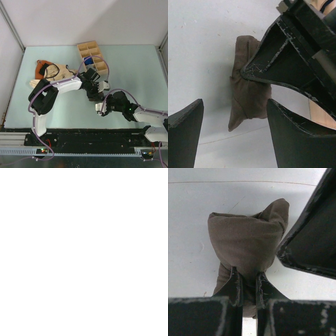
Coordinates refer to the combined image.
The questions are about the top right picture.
To reach the underwear near (248, 92), the hand has to go right.
In the gripper's forward direction, the gap from the tips to the underwear near (248, 92) measures 2.0 centimeters.
